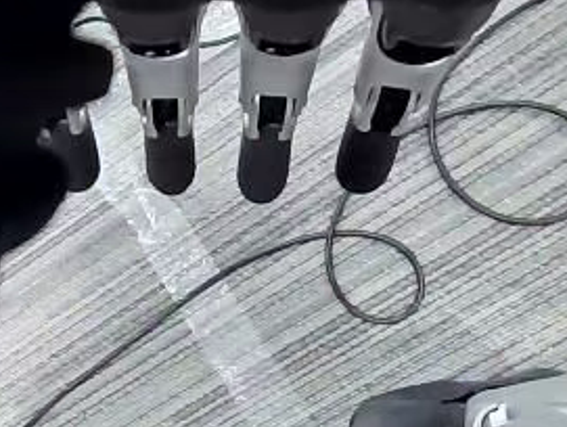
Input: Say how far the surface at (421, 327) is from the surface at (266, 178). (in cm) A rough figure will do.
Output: roughly 45 cm
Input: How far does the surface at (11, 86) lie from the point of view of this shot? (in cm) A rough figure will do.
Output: roughly 5 cm
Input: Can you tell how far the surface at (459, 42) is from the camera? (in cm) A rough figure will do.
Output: roughly 13 cm
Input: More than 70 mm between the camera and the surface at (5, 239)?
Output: nope
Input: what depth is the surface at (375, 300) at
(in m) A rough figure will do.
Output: roughly 0.62 m
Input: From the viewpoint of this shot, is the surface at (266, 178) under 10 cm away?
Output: nope
